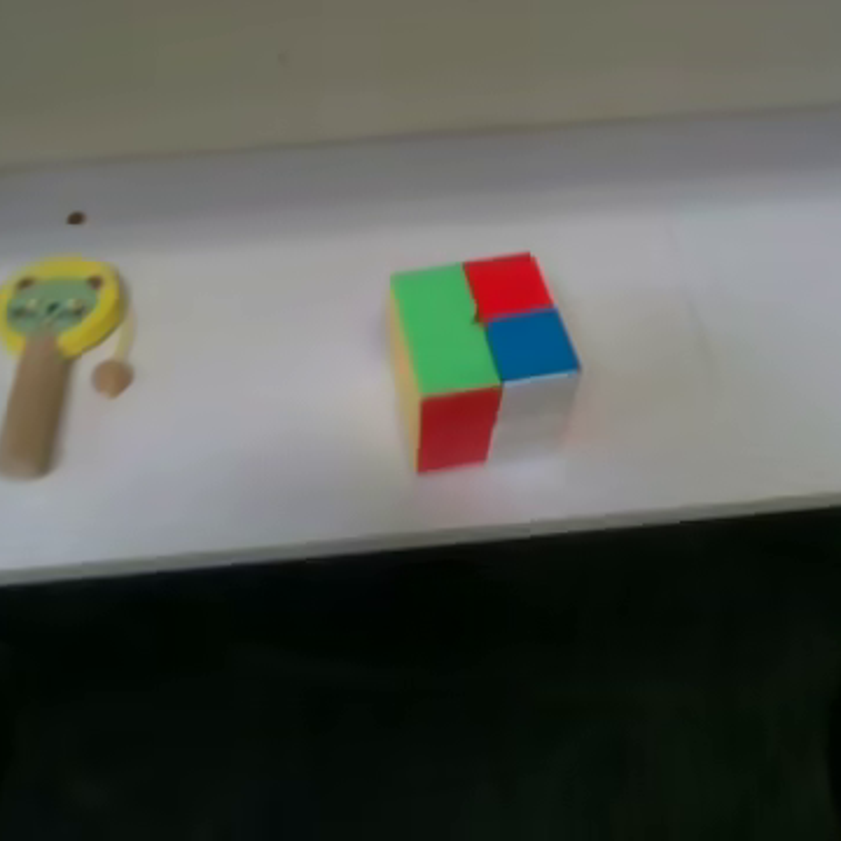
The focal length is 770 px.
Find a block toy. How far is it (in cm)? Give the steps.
Position in the image: (482, 346)
Opposite edges: (469, 263), (501, 457)
Size in pixels = √((501 - 469)² + (457 - 263)²) = 197 px
Real size ≈ 6.7 cm
Distance from the camera = focal length · real size / size in pixels = 770 · 6.7 / 197 = 26.2 cm
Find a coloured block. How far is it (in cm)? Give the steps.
Position in the image: (508, 283)
Opposite edges: (472, 293), (542, 277)
Size in pixels = √((542 - 472)² + (293 - 277)²) = 72 px
Real size ≈ 2.4 cm
Distance from the camera = focal length · real size / size in pixels = 770 · 2.4 / 72 = 25.7 cm
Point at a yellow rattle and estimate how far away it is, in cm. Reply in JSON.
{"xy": [57, 307], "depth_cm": 30.2}
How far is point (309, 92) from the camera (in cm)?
34.2
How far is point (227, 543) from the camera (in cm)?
26.0
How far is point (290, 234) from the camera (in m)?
0.34
